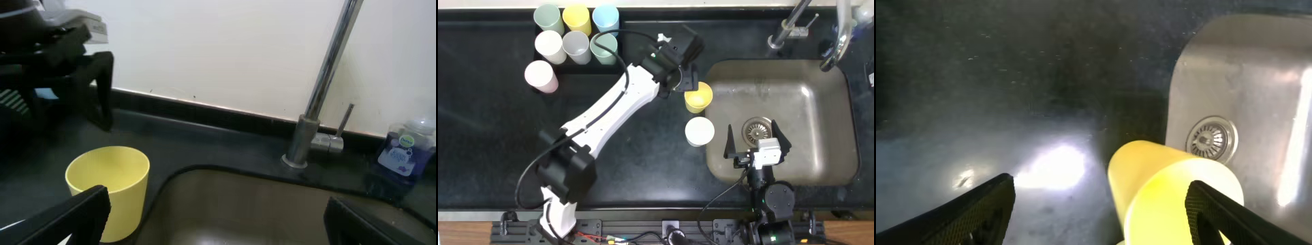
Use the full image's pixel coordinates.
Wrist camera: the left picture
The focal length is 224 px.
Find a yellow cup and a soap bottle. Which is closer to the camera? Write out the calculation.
Yellow cup: at (109, 180), depth: about 26.3 cm
Soap bottle: at (402, 153), depth: about 39.4 cm
Compare the depths: 26.3 < 39.4
Closer: yellow cup
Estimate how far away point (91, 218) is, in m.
0.08
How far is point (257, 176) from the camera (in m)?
0.37
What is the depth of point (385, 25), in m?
0.40
